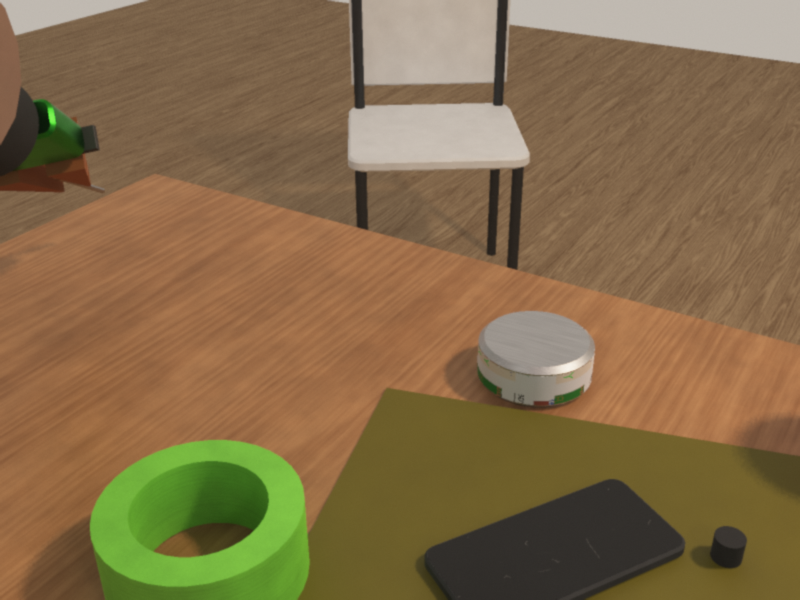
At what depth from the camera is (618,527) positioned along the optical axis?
0.55 m

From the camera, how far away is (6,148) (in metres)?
0.62

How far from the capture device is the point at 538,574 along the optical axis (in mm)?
516

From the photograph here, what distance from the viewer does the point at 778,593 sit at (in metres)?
0.51

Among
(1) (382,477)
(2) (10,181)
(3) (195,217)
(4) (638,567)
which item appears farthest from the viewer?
(3) (195,217)

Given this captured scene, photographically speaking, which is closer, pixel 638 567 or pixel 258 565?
pixel 258 565

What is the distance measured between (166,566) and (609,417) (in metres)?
0.33

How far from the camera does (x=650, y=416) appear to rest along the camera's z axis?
657 millimetres

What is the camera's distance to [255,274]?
0.84 m

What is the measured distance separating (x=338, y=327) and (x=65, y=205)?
261.0 centimetres

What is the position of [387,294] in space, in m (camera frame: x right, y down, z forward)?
(-0.011, -0.005, 0.811)

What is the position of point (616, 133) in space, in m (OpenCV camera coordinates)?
(0.857, -0.659, 3.682)

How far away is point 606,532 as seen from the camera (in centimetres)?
54.4

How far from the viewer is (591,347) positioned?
2.210 ft

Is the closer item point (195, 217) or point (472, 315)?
point (472, 315)

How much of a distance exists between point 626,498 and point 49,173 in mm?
489

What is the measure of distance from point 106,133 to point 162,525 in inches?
135.50
